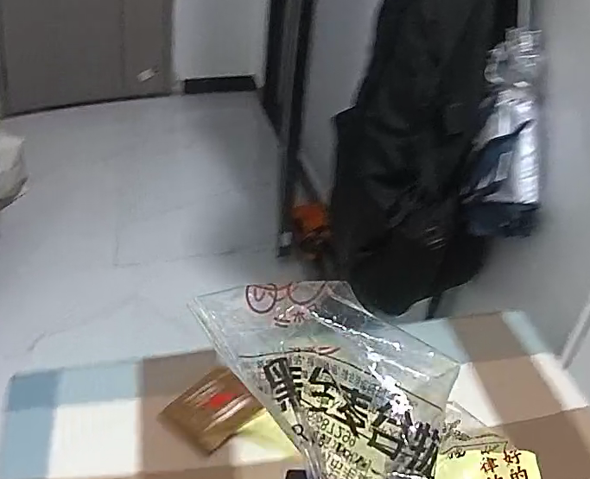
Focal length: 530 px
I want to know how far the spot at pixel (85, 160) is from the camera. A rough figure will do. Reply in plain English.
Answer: The distance between the lens and the spot at pixel (85, 160) is 1723 mm.
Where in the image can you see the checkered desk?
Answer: (73, 463)
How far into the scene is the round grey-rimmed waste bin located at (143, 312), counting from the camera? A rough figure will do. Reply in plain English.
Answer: I don't see the round grey-rimmed waste bin anywhere in the frame.
